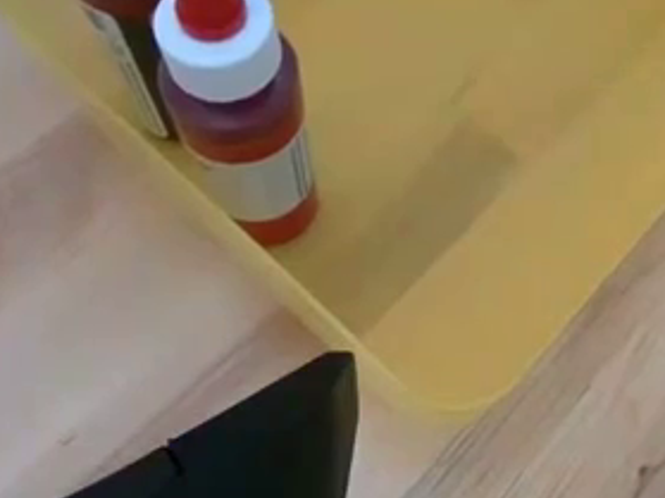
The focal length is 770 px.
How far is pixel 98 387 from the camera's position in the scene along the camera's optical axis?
252 millimetres

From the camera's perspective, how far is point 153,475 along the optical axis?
0.074 metres

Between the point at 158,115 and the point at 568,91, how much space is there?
5.81 inches

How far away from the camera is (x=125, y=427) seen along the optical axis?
0.246 meters

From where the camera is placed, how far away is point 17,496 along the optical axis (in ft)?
0.789

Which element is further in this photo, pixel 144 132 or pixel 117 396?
pixel 144 132

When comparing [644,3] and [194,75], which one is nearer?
[194,75]

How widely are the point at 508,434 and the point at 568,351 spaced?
0.035 metres

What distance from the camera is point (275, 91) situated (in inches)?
7.58

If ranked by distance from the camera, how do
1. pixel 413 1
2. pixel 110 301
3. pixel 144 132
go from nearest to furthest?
pixel 110 301, pixel 144 132, pixel 413 1

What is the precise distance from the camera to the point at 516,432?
23.8cm

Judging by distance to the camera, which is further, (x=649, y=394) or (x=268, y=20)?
(x=649, y=394)

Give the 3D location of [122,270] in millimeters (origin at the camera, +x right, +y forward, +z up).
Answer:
(-66, 267, -7)

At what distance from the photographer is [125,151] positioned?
284 millimetres

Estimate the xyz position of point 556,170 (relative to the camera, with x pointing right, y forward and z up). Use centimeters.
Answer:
(8.2, 27.3, 2.9)

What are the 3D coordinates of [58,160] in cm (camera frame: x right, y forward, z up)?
(-9.1, 28.4, 3.0)

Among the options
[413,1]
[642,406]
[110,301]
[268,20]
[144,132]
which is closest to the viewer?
[268,20]

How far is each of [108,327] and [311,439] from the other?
18.4cm

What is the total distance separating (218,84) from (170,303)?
0.098 m

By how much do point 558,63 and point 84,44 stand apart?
16.7 cm

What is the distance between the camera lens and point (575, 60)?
29.2 centimetres

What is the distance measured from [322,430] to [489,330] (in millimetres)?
167

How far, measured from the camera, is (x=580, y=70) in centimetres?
29.0
